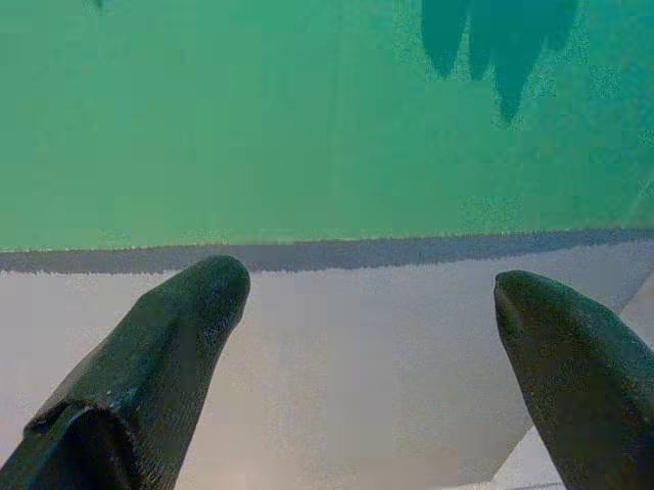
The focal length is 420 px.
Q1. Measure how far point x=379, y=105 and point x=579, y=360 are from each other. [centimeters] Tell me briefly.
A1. About 19.4 centimeters.

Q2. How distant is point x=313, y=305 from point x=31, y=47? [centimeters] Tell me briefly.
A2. Somewhere around 24.9 centimeters.

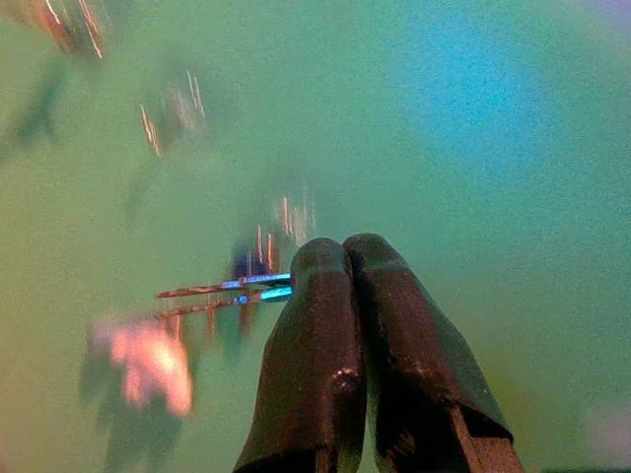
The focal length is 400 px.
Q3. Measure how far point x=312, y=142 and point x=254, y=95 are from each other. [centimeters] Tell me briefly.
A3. About 4.3 centimeters.

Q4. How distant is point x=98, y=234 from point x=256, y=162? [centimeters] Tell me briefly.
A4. Somewhere around 12.0 centimeters.

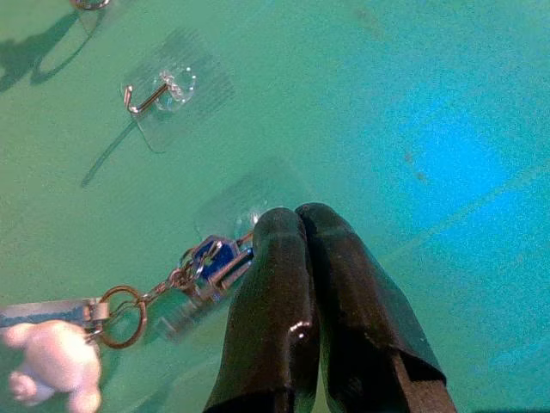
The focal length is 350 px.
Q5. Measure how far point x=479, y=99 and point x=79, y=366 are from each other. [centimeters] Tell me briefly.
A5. About 19.8 centimeters.

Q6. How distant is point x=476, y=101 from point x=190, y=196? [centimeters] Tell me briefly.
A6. Somewhere around 12.4 centimeters.

